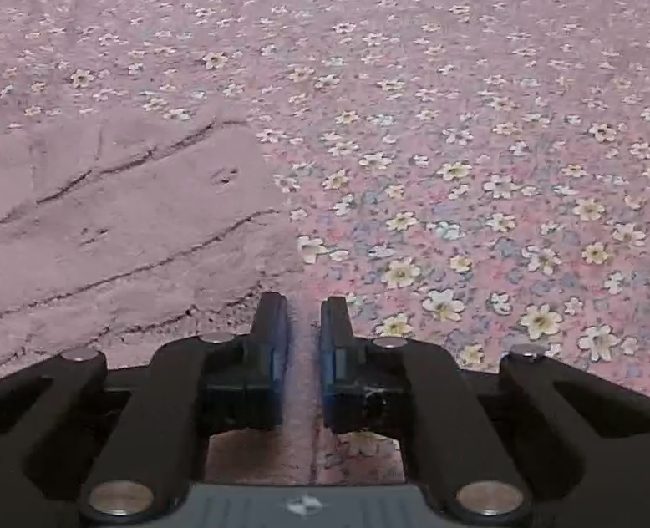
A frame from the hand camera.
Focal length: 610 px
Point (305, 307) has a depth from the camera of 17.7 cm.
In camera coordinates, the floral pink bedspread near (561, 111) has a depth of 25.5 cm.
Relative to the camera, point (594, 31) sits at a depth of 31.4 cm.
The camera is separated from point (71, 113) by 27.1 cm.
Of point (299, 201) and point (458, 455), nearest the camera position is point (458, 455).
